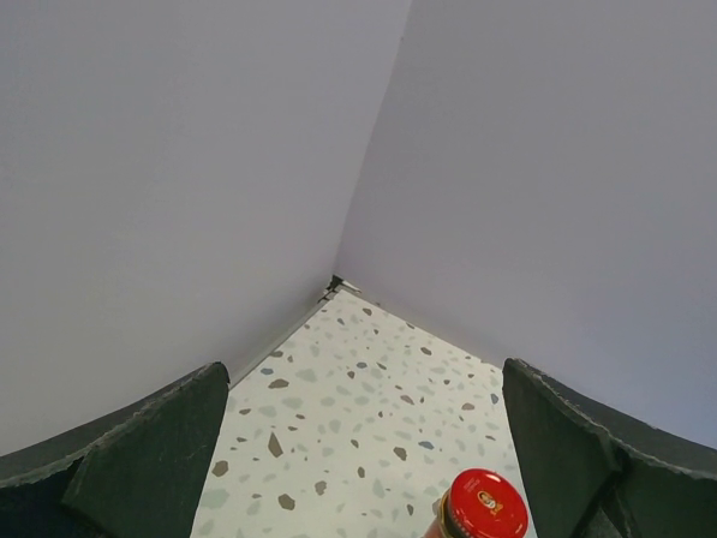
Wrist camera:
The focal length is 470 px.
Which way should the end effector shift to line up with the red-capped jar, left or right?
right

How much more forward travel do the fingers need to be level with the red-capped jar?
2.5cm

